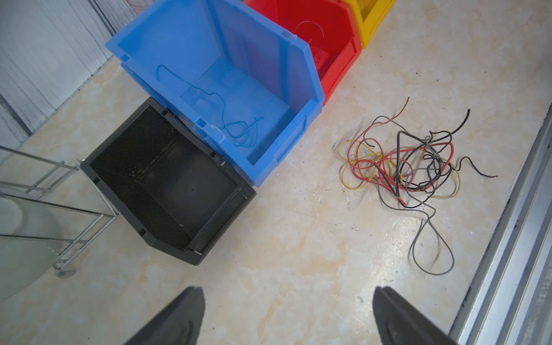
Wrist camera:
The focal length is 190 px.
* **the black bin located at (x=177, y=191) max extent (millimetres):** 183
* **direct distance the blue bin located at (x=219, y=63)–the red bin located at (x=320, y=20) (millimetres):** 186
